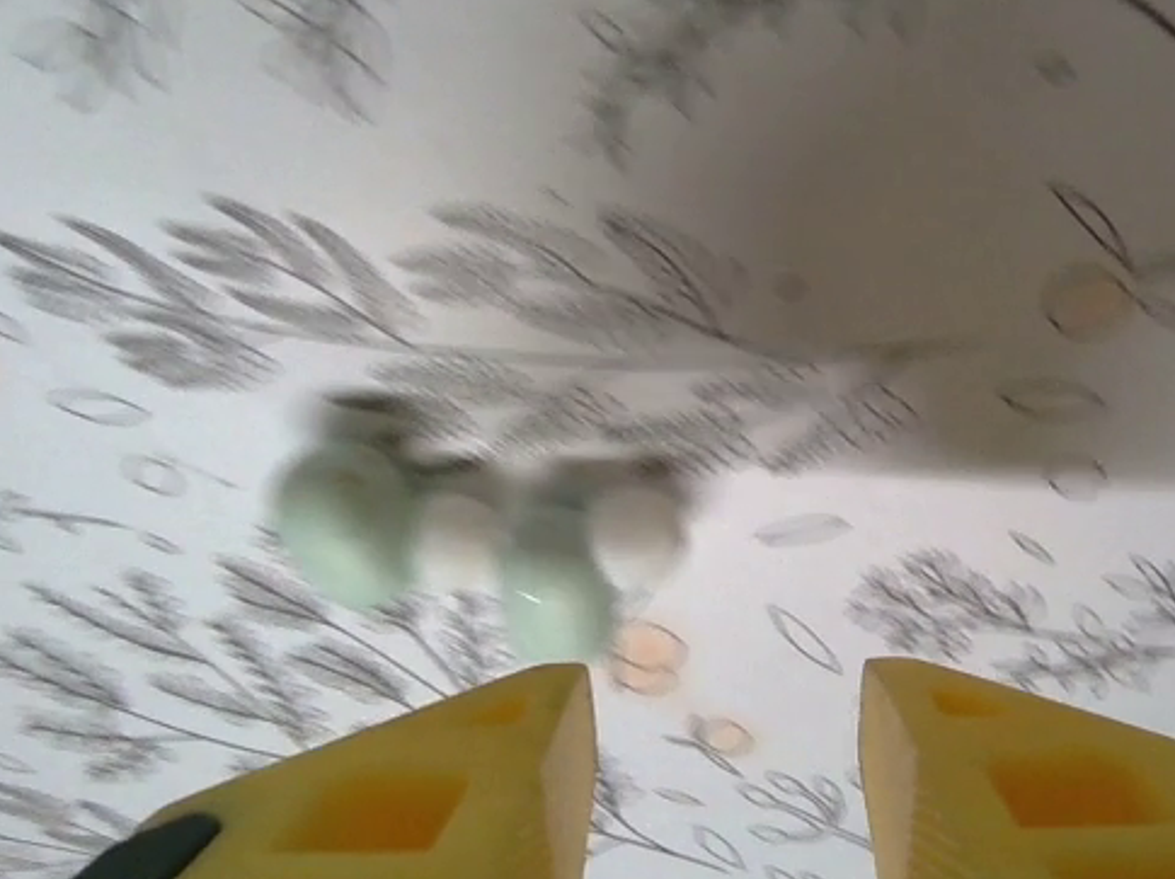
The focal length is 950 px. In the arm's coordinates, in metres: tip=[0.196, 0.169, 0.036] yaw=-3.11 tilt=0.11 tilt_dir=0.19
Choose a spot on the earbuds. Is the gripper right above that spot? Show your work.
Earbuds: at (347, 509)
Going straight down, the gripper lands at: (748, 526)
Offset right in the image: about -0.046 m
Offset up in the image: about 0.009 m
Image right, in the arm's axes = (cos(yaw), sin(yaw)) = (cos(-3.11), sin(-3.11)) = (-1.000, -0.032)
Image up, in the arm's axes = (-sin(yaw), cos(yaw)) = (0.032, -1.000)
Move = offset right * image right + offset up * image up = -0.046 * (-1.000, -0.032) + 0.009 * (0.032, -1.000) = (0.046, -0.008) m
New position = tip + move = (0.196, 0.169) + (0.046, -0.008) = (0.242, 0.161) m
Distance to move = sqrt(0.046^2 + (-0.008)^2) = 0.047 m
Lined up (within 0.02 m)? 0.047 >= 0.02, so no
